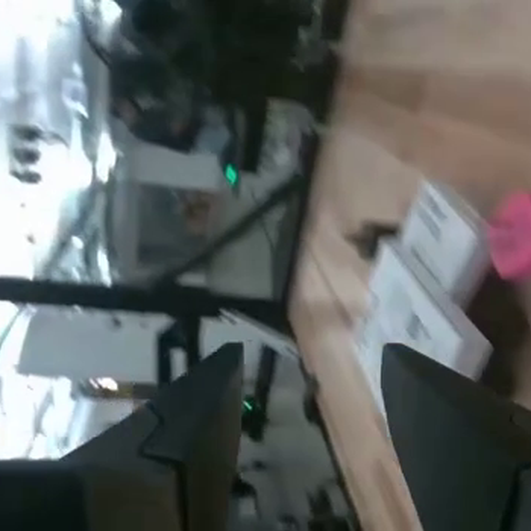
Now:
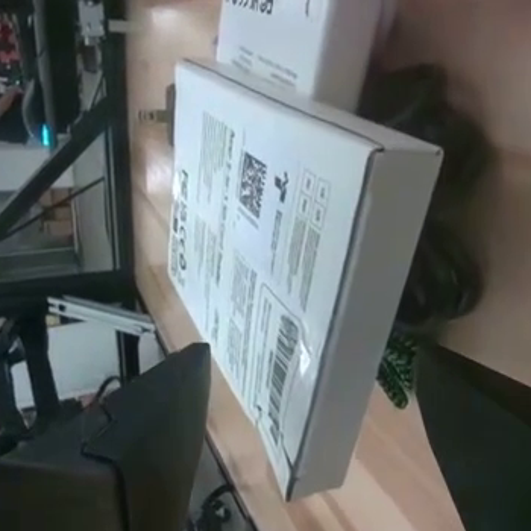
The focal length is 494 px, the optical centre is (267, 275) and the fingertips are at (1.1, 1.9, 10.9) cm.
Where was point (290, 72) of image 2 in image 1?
[440, 274]
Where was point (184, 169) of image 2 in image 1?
[377, 296]
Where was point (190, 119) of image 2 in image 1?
[387, 276]
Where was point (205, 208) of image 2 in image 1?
[385, 322]
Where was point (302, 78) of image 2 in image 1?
[445, 281]
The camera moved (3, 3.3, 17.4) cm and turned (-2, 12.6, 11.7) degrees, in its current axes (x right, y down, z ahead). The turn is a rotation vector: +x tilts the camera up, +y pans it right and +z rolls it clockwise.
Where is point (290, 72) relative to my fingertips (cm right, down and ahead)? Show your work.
In image 1: (440, 274)
Lens distortion: small
With the camera's turn undone = (440, 274) rotated by (2, -12.6, -11.7) degrees = (321, 235)
Parallax in y = 235 - 72 = 163 px
Pixels from centre = 235 - 275 = -40 px
Depth = (focal length × move down - pixels from centre × move ahead) / parallax = (494 × 3.3 - (-40) × 17.4) / 163 = (1630.2 - (-696)) / 163 = 2326.2 / 163 = 14.3 cm
Right of the camera = (x - centre x) × depth / focal length = (290 - 267) × 14.3 / 494 = 0.7 cm
Down from the camera = (y - centre y) × depth / focal length = (72 - 275) × 14.3 / 494 = -5.9 cm
Offset = (right, down, depth) - fingertips = (0.7, -5.9, 14.3) - (1.1, 1.9, 10.9) = (-0.4, -7.8, 3.4) cm
Is that point where the fingertips would close? no
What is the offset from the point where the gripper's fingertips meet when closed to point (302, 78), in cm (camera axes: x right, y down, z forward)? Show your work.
In image 1: (445, 281)
Lens distortion: small
With the camera's turn undone = (445, 281) rotated by (2, -12.6, -11.7) degrees = (326, 240)
Parallax in y = 240 - 78 = 162 px
Pixels from centre = 240 - 275 = -35 px
Depth = (focal length × move down - pixels from centre × move ahead) / parallax = (494 × 3.3 - (-35) × 17.4) / 162 = (1630.2 - (-609)) / 162 = 2239.2 / 162 = 13.8 cm
Right of the camera = (x - centre x) × depth / focal length = (302 - 267) × 13.8 / 494 = 1.0 cm
Down from the camera = (y - centre y) × depth / focal length = (78 - 275) × 13.8 / 494 = -5.5 cm
Offset = (right, down, depth) - fingertips = (1.0, -5.5, 13.8) - (1.1, 1.9, 10.9) = (-0.1, -7.4, 2.9) cm
Is that point where the fingertips would close? no
